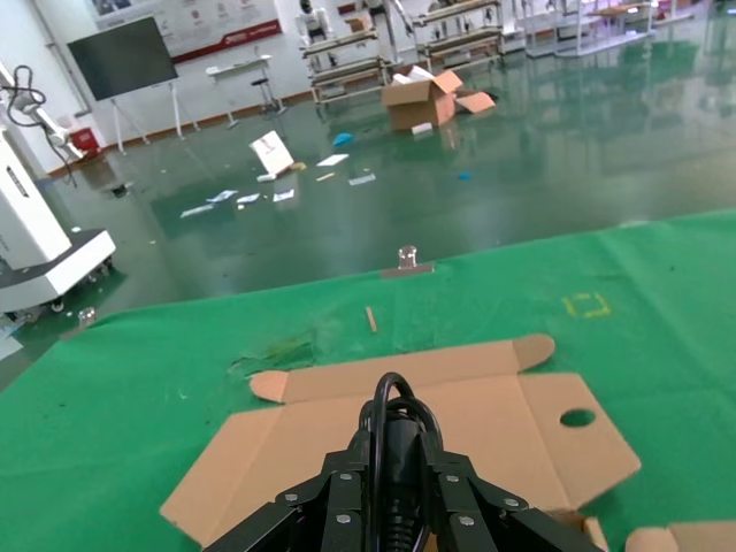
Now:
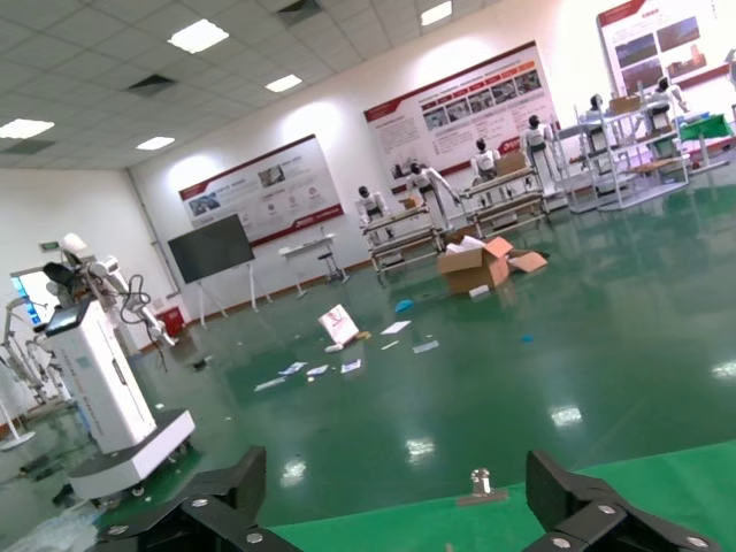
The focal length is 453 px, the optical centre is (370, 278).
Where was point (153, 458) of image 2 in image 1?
[70, 274]
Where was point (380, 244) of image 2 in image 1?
[321, 72]
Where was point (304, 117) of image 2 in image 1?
out of view
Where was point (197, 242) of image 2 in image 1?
[105, 49]
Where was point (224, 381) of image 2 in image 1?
[148, 207]
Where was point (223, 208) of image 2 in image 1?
[135, 9]
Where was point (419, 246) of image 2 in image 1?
[364, 81]
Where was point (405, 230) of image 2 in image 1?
[350, 58]
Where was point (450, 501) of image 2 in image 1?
[373, 275]
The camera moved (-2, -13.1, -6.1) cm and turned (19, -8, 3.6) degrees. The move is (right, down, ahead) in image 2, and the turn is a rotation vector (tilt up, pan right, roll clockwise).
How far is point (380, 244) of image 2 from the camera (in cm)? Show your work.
Match in image 1: (321, 72)
Lens distortion: small
With the camera's turn undone = (321, 72) rotated by (-19, 8, -3.6) degrees = (379, 237)
Shift in y = 237 − 244 = -7 px, too small to triangulate
Depth ≈ 687.9 cm
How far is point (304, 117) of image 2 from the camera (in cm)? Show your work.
Match in image 1: out of view, so can't triangulate
Depth ≈ 774.7 cm
